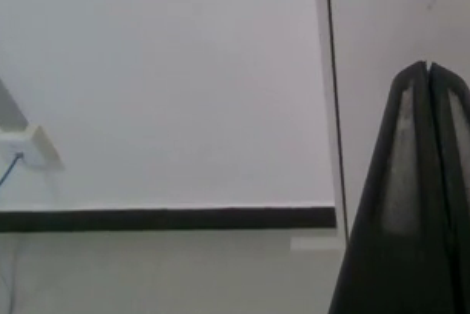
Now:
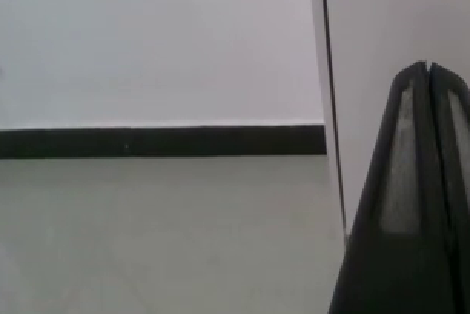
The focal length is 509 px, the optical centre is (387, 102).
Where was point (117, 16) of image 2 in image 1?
[165, 129]
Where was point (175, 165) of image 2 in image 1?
[207, 238]
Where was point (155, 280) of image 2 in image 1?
out of view
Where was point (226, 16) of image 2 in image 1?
[255, 129]
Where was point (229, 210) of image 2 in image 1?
[255, 280]
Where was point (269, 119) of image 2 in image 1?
[288, 201]
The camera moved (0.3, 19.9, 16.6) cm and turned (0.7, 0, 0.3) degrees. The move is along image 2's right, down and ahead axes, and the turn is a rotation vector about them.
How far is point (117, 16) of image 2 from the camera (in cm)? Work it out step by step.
Same point in image 1: (165, 129)
Lens distortion: small
With the camera's turn undone = (165, 129) rotated by (-0.7, 0, -0.3) degrees = (165, 136)
Disparity in y = 136 - 16 = 120 px
Pixels from centre = 136 - 102 = 34 px
Depth = (focal length × move down - pixels from centre × move ahead) / disparity = (509 × 19.9 - 34 × 16.6) / 120 = (10129.1 - 564.4) / 120 = 9564.7 / 120 = 79.7 cm
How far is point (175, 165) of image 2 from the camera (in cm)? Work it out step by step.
Same point in image 1: (207, 238)
Lens distortion: small
With the camera's turn undone = (207, 238) rotated by (-0.7, 0, -0.3) degrees = (207, 246)
Disparity in y = 246 - 165 = 81 px
Pixels from centre = 246 - 102 = 144 px
Depth = (focal length × move down - pixels from centre × move ahead) / disparity = (509 × 19.9 - 144 × 16.6) / 81 = (10129.1 - 2390.4) / 81 = 7738.7 / 81 = 95.5 cm
